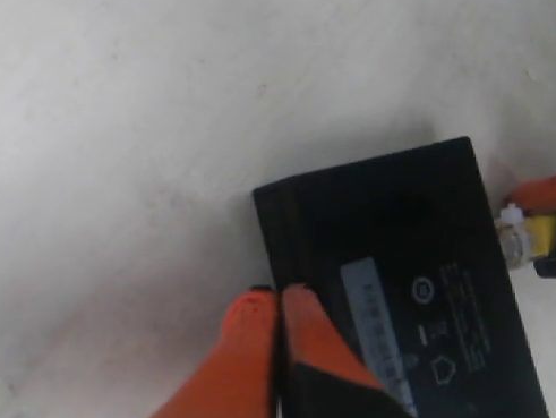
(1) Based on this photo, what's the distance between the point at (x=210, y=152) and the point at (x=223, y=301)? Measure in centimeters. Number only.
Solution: 3.5
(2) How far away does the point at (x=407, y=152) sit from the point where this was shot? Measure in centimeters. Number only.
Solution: 12.8
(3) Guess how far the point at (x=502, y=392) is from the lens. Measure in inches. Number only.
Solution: 5.2
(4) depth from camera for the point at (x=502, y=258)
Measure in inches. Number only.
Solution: 5.4
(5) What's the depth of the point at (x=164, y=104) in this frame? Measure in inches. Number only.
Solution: 5.1
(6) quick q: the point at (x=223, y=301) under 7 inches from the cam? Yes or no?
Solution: yes
